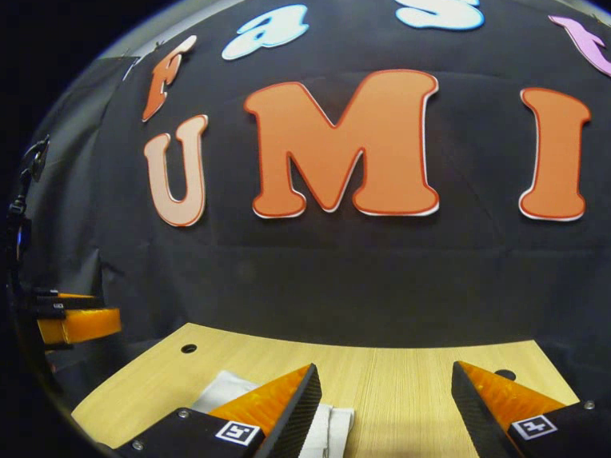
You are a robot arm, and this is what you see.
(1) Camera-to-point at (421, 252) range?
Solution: 17.2 inches.
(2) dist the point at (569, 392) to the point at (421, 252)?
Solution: 18.7 inches.
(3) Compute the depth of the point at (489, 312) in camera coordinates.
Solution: 16.5 inches.
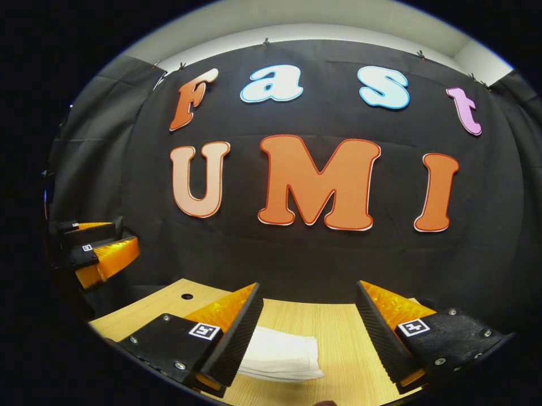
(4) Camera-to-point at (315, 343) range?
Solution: 14.3 inches.
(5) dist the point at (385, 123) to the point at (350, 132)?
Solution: 5.3 inches.
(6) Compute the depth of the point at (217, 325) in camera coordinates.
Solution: 3.2 inches.
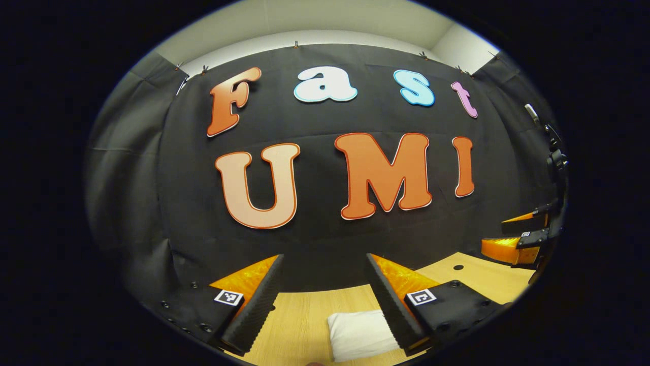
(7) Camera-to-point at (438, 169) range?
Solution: 19.9 inches.
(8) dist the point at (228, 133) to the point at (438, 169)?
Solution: 32.3 inches.
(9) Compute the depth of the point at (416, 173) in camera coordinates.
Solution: 19.7 inches.
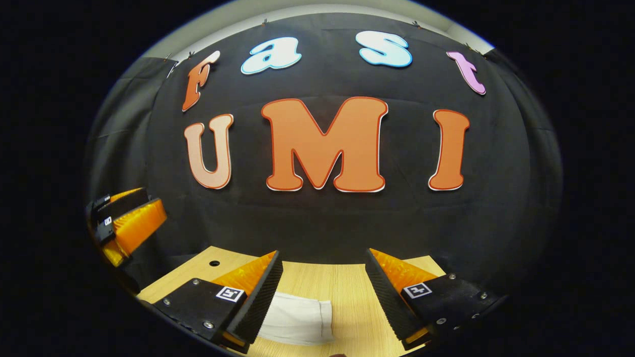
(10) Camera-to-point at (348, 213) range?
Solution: 19.3 inches.
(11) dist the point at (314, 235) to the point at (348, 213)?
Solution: 5.9 inches.
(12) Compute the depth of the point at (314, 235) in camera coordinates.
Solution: 20.7 inches.
